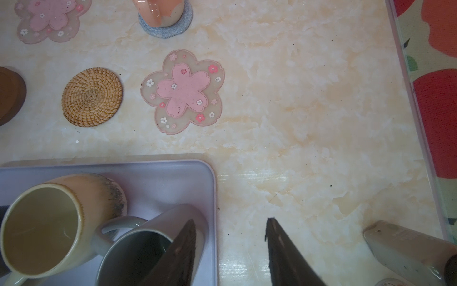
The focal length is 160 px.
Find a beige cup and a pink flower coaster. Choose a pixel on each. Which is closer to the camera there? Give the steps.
Beige cup: at (53, 218), depth ≈ 20.4 cm
Pink flower coaster: at (180, 89), depth ≈ 29.2 cm
Comparison: 20.4 < 29.2
Answer: beige cup
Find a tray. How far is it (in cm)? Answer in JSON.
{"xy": [159, 185], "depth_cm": 25.8}
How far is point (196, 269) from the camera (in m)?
0.17
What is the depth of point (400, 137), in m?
0.27
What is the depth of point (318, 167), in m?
0.26
